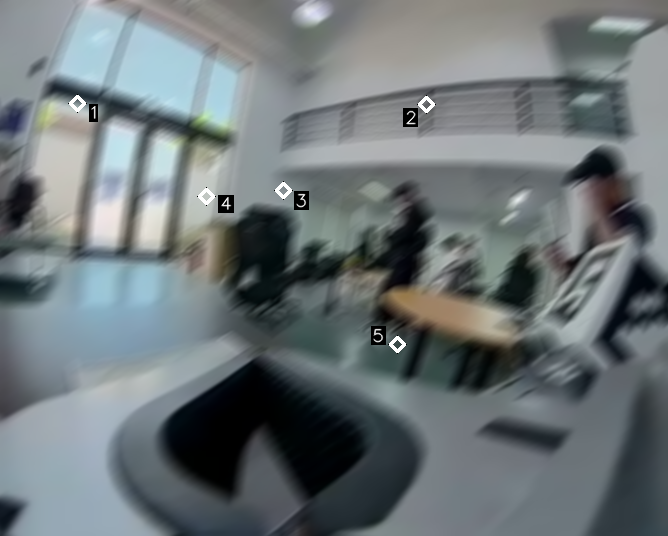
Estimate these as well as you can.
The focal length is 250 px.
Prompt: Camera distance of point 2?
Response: 393 cm

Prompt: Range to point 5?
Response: 321 cm

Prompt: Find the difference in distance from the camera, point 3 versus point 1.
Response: 396 cm

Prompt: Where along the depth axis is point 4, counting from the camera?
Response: 450 cm

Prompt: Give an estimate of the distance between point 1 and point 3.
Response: 474 cm

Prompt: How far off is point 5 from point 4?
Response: 428 cm

